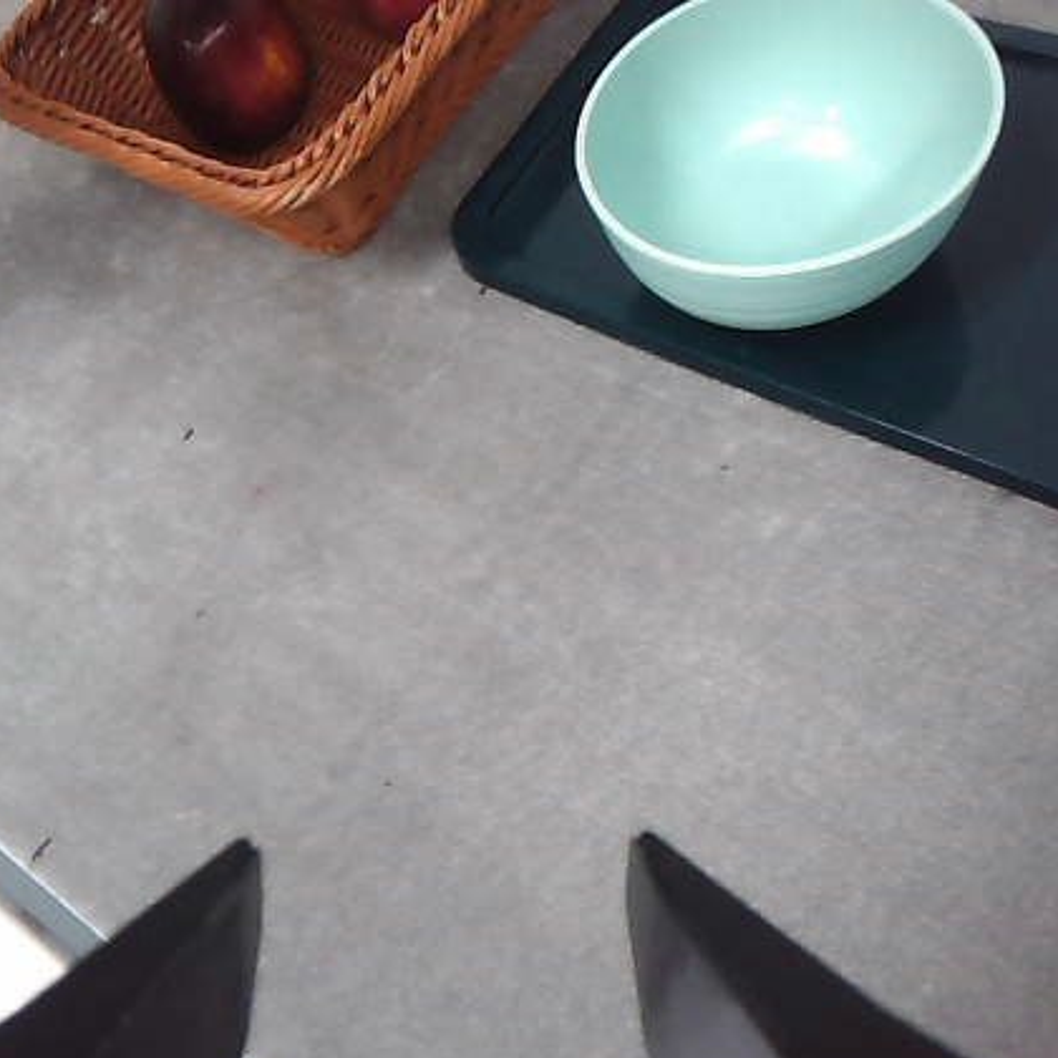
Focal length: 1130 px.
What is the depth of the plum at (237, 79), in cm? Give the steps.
True span ≈ 6.2 cm
Opposite edges: (154, 79), (311, 79)
Span in the image = 311 − 154 = 157 px
Depth = focal length × true span ÷ span in the image = 1130 × 6.2 ÷ 157 = 44.6 cm
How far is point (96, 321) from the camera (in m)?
0.467
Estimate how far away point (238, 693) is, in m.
0.371
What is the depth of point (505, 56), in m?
0.460
